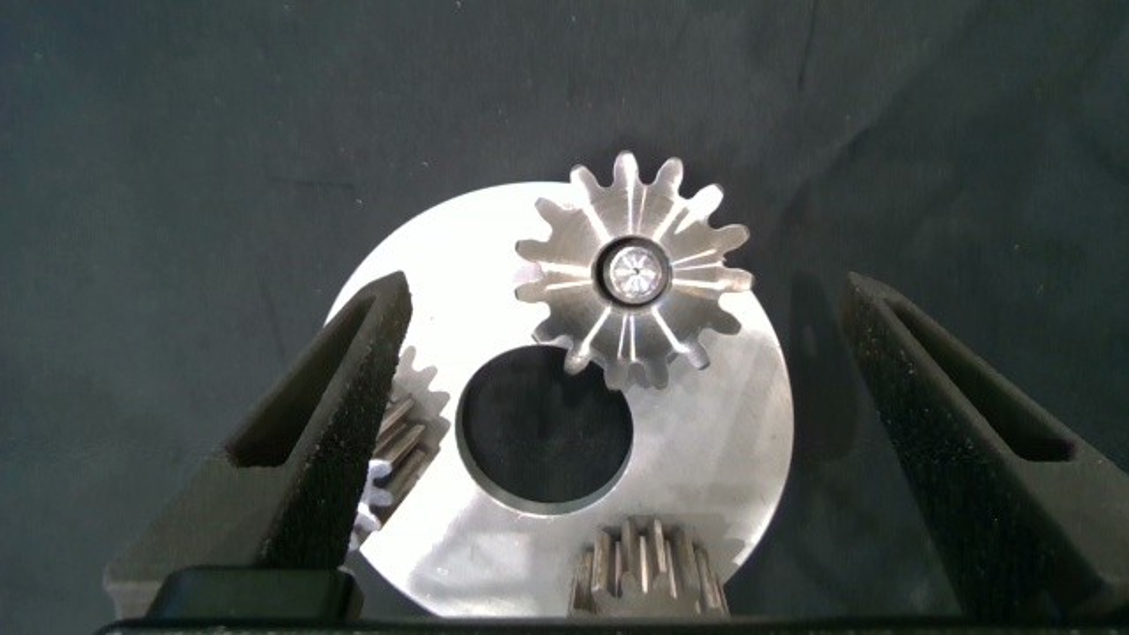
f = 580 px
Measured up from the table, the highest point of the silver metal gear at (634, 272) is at 4.2 centimeters.
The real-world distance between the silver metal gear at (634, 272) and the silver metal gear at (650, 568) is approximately 8.0 centimeters.
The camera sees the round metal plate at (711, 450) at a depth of 15.5 centimeters.
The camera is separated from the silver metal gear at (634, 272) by 11.5 centimeters.
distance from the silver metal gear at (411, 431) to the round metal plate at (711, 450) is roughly 8.1 centimeters
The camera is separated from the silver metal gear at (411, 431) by 15.4 centimeters.
